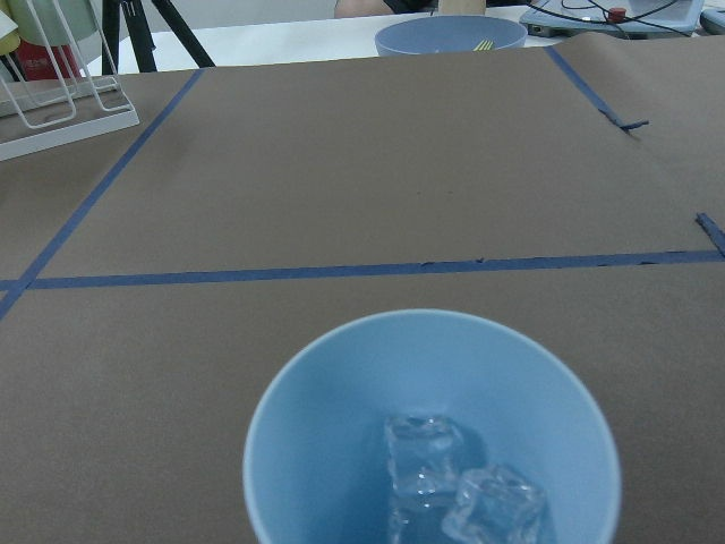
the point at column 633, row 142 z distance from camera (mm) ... 398
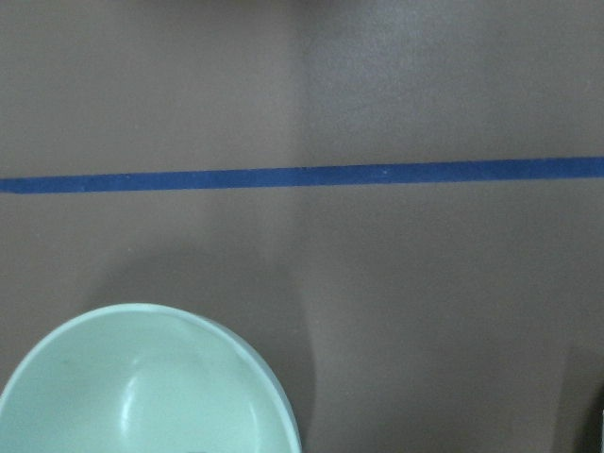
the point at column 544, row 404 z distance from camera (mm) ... 195
